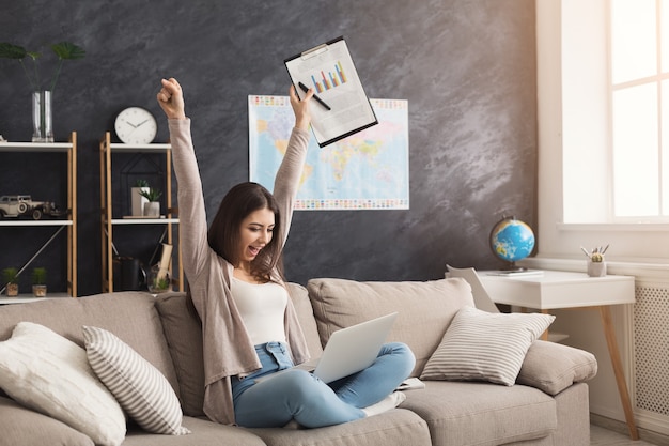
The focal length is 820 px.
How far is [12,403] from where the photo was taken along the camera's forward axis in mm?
2277

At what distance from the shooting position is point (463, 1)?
189 inches

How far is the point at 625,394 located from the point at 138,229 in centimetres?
260

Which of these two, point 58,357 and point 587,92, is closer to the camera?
point 58,357

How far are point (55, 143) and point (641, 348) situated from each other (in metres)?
3.02

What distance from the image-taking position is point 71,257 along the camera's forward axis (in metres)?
3.87

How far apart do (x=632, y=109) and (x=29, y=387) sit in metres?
3.57

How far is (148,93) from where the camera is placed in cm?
414

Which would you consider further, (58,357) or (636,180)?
(636,180)

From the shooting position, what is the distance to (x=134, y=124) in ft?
13.3

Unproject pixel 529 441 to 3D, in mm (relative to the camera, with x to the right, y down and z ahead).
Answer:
(728, 814, 3045)

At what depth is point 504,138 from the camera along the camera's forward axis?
493 cm

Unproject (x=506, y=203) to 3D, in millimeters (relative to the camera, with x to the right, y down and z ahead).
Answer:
(1034, -116, 4918)

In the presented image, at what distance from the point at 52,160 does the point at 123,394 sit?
1943 millimetres

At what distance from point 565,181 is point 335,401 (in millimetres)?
2661

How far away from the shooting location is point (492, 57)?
4883mm

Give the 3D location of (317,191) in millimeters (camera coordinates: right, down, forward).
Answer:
(-91, -170, 4469)

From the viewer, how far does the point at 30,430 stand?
2131mm

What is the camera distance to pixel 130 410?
2430 mm

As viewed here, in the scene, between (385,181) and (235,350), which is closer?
(235,350)

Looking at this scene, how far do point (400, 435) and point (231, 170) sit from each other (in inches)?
80.0
